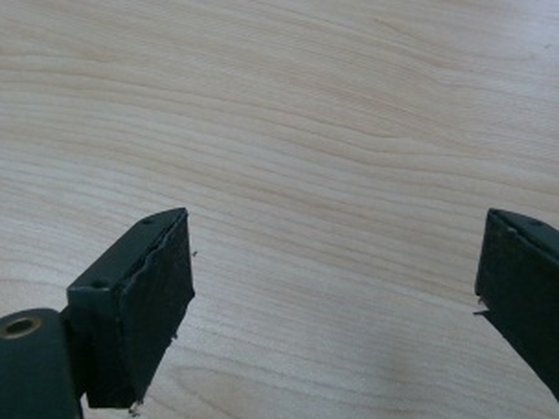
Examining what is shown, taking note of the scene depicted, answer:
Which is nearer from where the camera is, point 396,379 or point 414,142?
point 396,379

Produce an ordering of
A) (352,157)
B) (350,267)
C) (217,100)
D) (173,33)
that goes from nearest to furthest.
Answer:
(350,267) → (352,157) → (217,100) → (173,33)

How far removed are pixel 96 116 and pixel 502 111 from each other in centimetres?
20.2

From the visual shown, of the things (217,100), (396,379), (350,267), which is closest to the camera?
(396,379)

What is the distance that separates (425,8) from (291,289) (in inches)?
8.22

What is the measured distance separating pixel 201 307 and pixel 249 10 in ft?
0.627

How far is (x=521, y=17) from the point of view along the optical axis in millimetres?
244

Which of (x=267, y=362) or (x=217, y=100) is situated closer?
(x=267, y=362)

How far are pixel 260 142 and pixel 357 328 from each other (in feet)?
0.309

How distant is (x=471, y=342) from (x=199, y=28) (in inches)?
8.55

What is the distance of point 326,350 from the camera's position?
0.135m

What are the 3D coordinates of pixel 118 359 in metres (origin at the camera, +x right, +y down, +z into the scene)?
(-0.026, 0.025, 0.067)

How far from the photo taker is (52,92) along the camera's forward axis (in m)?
0.207

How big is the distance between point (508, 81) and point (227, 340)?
0.642 ft

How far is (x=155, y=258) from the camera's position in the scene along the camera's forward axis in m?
0.078

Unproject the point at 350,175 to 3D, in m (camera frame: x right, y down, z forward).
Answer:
(0.031, -0.015, 0.175)

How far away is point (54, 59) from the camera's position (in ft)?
0.730

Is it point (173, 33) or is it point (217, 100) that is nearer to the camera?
point (217, 100)

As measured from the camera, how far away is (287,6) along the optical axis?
0.821 ft

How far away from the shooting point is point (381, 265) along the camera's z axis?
151 mm

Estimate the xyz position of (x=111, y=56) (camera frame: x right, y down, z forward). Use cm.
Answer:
(-9.3, -8.5, 22.4)

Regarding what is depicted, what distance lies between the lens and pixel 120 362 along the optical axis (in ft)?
0.220

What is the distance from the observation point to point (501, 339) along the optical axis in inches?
5.28
